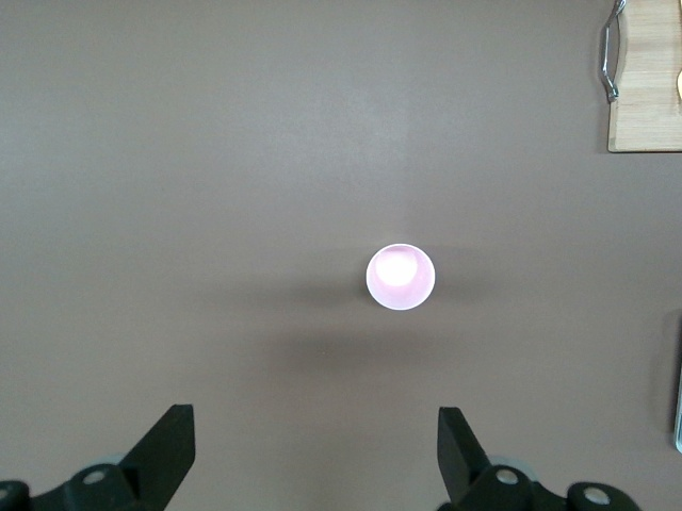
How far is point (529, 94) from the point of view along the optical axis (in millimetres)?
509

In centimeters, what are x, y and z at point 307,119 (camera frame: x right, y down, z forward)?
(-4.7, -17.8, 52.1)

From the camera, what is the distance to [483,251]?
0.540 m

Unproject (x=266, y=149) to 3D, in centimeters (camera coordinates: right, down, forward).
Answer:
(-9.9, -14.2, 52.8)

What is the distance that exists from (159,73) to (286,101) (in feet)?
0.540

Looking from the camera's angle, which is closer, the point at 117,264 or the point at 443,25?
the point at 443,25

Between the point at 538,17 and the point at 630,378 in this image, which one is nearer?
the point at 538,17

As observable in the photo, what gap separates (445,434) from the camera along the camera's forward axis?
0.138 m

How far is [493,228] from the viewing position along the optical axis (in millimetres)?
535

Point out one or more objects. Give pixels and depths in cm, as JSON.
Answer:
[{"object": "cup", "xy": [401, 276], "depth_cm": 54.0}]

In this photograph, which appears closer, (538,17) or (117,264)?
(538,17)

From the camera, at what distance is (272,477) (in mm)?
596

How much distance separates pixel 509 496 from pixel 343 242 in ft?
1.494

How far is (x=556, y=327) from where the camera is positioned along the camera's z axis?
0.552 meters

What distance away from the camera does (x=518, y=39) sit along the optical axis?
1.643ft

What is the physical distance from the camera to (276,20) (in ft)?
1.658

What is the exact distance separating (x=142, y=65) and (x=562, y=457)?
2.533 feet

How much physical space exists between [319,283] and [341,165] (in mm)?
157
